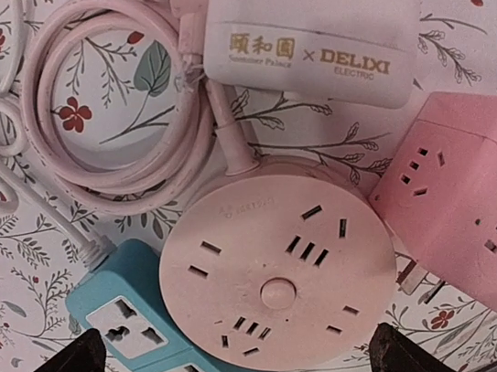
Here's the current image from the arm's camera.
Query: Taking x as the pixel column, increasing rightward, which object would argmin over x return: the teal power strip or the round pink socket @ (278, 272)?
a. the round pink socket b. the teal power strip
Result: b
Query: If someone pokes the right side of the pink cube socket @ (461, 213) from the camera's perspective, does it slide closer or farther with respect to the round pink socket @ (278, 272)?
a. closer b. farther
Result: a
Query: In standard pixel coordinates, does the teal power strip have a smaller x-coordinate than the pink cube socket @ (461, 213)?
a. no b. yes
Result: b
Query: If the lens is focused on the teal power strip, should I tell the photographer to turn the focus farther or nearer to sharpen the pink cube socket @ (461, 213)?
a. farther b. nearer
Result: b
